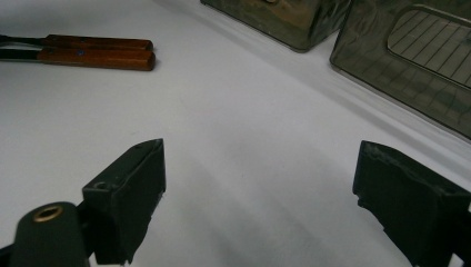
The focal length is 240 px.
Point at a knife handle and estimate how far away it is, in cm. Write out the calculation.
Pixel: (124, 59)
Edges: (37, 58), (154, 60)
Apparent size = sqrt((154 - 37)^2 + (60 - 58)^2) = 117 px
Physical size ≈ 9.9 cm
Distance from the camera = focal length * physical size / apparent size = 240 * 9.9 / 117 = 20.3 cm
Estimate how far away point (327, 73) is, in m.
0.195
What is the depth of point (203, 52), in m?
0.215
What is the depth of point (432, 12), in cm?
13.4
